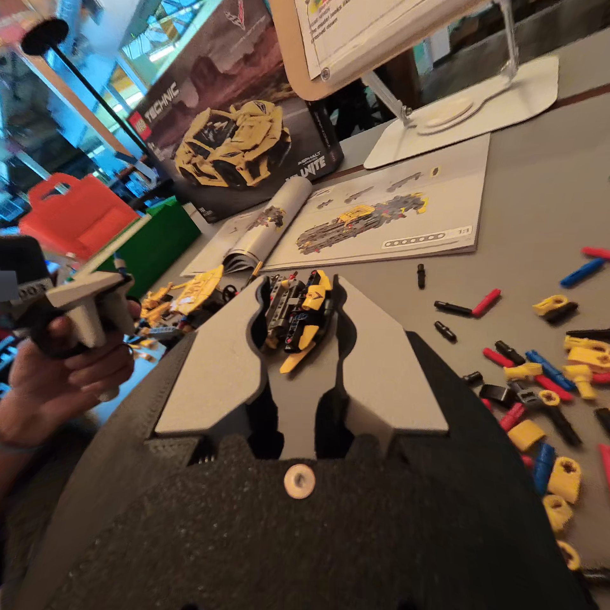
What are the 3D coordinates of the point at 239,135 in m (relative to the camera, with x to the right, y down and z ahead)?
(-0.122, -0.315, 0.475)

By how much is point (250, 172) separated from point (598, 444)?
1.908ft

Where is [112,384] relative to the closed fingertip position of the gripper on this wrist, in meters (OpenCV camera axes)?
(-0.203, 0.100, 0.120)

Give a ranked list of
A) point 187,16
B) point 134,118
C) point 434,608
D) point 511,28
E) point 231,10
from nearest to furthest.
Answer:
1. point 434,608
2. point 511,28
3. point 231,10
4. point 134,118
5. point 187,16

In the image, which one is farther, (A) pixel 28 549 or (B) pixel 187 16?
(B) pixel 187 16

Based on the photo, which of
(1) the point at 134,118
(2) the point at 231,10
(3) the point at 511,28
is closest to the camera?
(3) the point at 511,28

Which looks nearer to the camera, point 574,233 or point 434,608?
point 434,608

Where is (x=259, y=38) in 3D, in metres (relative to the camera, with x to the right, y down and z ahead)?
(-0.065, -0.378, 0.363)

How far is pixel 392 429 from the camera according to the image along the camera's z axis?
62mm

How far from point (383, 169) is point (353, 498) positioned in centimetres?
41.7

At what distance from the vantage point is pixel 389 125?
47.2cm

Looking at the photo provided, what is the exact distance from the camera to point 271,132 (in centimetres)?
45.1

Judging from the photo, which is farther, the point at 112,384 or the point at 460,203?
the point at 112,384

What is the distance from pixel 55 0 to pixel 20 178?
116.17 inches

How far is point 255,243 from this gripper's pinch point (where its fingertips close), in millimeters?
231

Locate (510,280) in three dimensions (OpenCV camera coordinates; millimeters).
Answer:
(141, -17, 175)

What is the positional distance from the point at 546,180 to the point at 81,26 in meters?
6.71

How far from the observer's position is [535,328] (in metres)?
0.15

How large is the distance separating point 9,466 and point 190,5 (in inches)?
236.24

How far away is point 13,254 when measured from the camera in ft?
0.86

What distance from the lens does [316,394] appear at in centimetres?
19.5

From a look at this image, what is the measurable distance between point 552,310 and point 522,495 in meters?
0.14

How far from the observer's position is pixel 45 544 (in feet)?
0.15

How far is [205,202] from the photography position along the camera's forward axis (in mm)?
627

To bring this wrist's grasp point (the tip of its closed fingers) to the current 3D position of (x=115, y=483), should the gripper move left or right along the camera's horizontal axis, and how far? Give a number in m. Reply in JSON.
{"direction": "left", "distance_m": 0.038}

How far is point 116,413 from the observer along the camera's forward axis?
0.217 ft

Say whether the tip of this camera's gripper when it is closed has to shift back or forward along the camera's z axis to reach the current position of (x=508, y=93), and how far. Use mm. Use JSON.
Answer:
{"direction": "forward", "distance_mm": 177}
